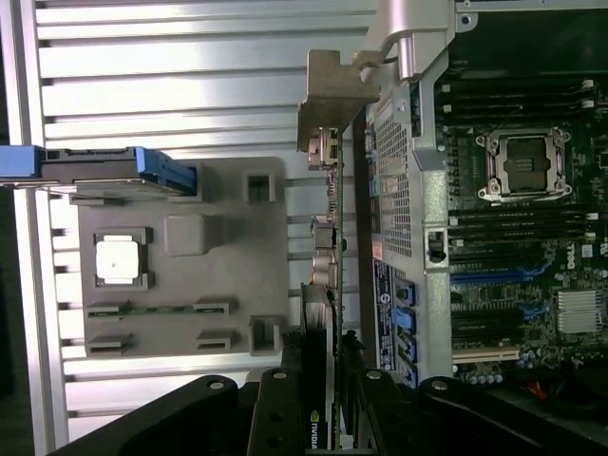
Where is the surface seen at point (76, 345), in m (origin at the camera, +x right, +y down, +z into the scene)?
(-0.247, 0.123, 0.403)

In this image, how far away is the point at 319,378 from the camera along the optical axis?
135 millimetres

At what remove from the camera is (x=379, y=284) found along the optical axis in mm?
392

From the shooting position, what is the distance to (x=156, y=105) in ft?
1.30

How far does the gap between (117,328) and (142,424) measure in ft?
1.17

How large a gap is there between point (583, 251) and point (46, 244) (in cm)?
57.5

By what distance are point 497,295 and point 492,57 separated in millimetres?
236

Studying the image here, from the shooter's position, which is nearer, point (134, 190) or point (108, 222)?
point (134, 190)

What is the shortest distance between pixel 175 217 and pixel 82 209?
0.20m

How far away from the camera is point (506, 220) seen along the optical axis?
390 millimetres

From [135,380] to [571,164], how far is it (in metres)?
0.52

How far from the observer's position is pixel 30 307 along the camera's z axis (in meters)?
0.40

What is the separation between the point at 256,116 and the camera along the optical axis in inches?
15.75

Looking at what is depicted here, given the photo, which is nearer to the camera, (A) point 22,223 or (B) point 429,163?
(B) point 429,163

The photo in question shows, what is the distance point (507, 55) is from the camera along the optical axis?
33.0 centimetres

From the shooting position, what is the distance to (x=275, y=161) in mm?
399

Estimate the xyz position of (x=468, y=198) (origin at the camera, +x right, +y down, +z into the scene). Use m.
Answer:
(0.173, -0.036, 0.390)

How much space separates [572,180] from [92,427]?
0.58 metres

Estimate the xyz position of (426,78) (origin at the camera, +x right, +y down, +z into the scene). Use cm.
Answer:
(8.3, -10.4, 25.1)

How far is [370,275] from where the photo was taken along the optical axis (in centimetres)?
39.2

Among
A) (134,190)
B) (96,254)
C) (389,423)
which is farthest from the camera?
(96,254)

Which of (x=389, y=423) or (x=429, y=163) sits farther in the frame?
(x=429, y=163)

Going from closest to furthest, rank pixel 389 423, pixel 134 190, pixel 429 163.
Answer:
pixel 389 423, pixel 429 163, pixel 134 190
